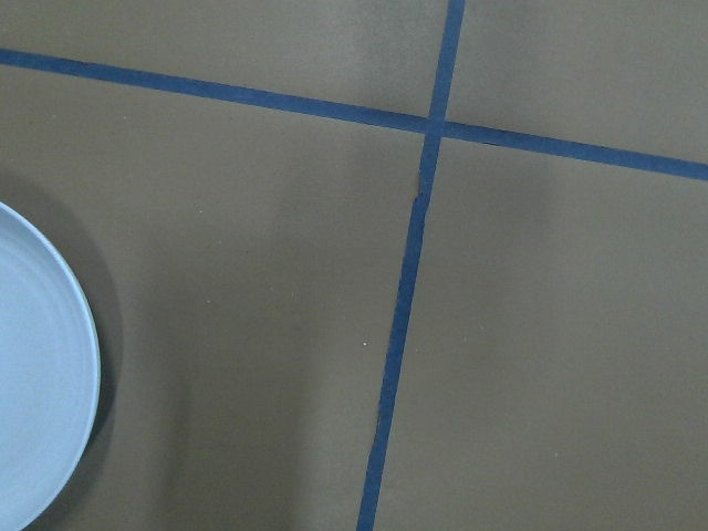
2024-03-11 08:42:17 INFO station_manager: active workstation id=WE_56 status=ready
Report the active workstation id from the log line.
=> WE_56
Estimate the camera's range to the blue plate seen at (39, 376). (in centimetres) Number only.
=> 31.8
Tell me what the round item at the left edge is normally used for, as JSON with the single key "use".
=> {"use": "serving or holding food"}
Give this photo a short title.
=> Plate beside crossing blue lines
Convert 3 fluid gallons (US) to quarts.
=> 12 quarts
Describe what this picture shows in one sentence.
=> A pale, round, plate-like object is partly visible at the left edge of a grey-brown surface marked with crossing blue lines.
